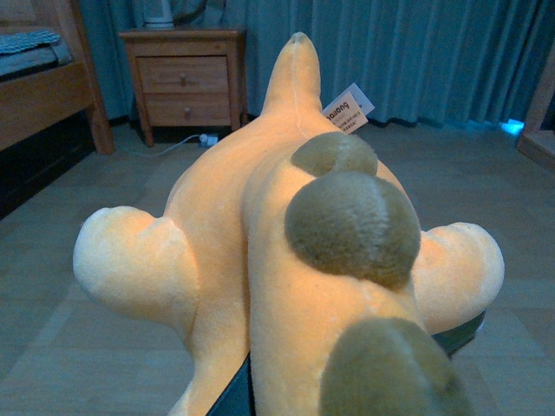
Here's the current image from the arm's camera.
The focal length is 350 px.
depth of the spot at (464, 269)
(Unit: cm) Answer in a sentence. The depth of the spot at (464, 269) is 13.4cm.
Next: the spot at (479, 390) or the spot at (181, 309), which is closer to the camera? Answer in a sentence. Of the spot at (479, 390) and the spot at (181, 309), nearest the camera position is the spot at (181, 309).
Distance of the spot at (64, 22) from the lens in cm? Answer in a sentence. The depth at the spot at (64, 22) is 137.4cm.
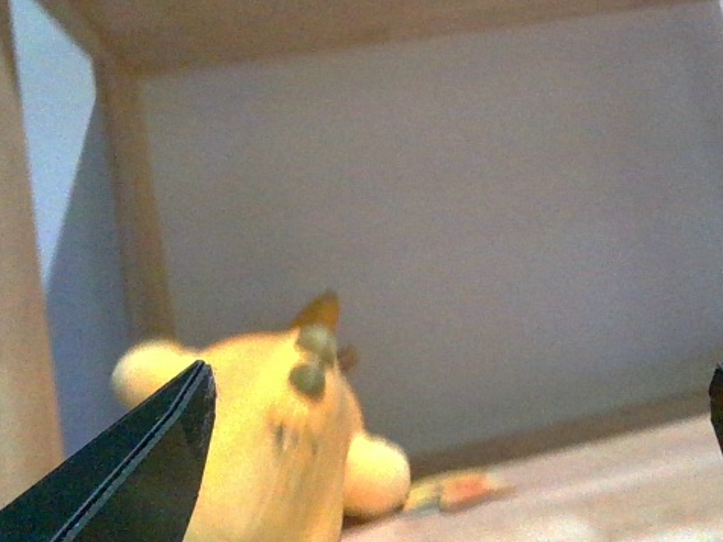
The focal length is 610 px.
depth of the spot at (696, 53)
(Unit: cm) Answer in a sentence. The depth of the spot at (696, 53) is 57.8cm.
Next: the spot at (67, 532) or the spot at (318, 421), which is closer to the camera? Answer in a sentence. Of the spot at (67, 532) and the spot at (318, 421), nearest the camera position is the spot at (67, 532).
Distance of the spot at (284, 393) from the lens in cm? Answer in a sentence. The depth at the spot at (284, 393) is 26.2cm.
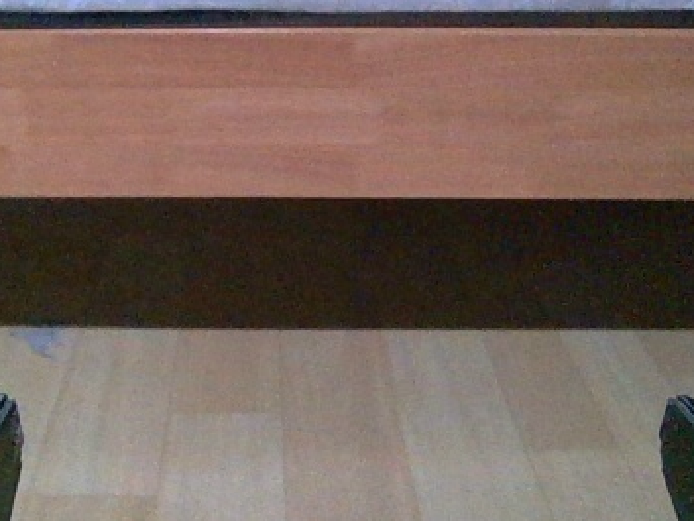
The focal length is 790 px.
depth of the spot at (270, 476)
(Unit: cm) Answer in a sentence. The depth of the spot at (270, 476) is 78.8cm.
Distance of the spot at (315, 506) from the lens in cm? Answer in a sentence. The depth at the spot at (315, 506) is 75.9cm.
